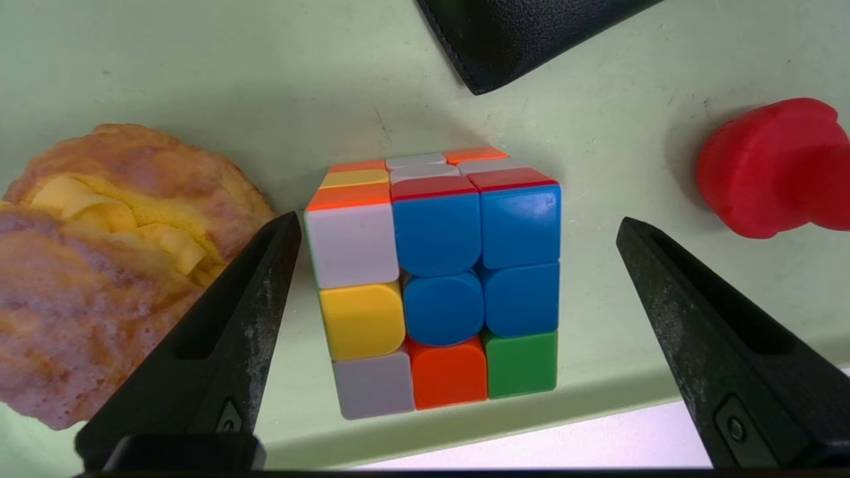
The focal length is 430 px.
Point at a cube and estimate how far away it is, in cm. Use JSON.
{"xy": [435, 281], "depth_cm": 9.7}
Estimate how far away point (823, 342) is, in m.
0.189
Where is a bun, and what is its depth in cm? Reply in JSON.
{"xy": [100, 265], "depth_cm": 8.9}
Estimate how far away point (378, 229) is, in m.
0.091
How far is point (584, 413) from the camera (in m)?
0.175
